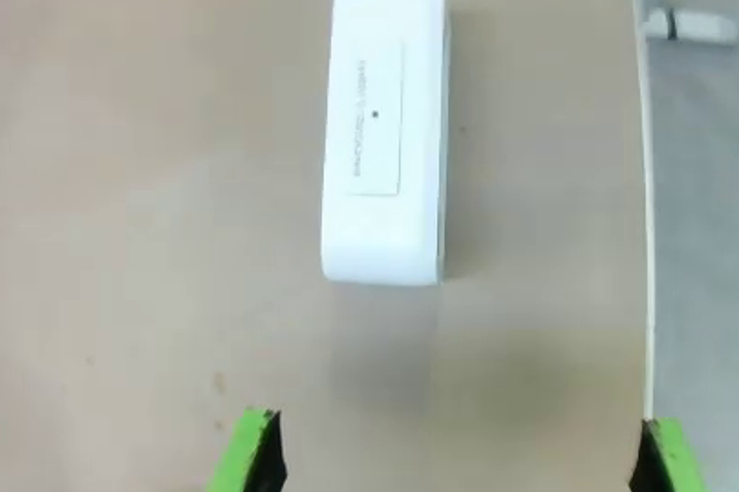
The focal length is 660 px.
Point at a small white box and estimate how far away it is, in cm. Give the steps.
Location: (385, 180)
Endpoints: (326, 124), (445, 129)
Size in pixels = √((445 − 326)² + (129 − 124)²) = 119 px
Real size ≈ 4.8 cm
Depth = focal length × real size / size in pixels = 660 × 4.8 / 119 = 26.6 cm
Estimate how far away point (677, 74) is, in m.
1.207
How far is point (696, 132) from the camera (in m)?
1.198
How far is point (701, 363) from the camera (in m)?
1.173
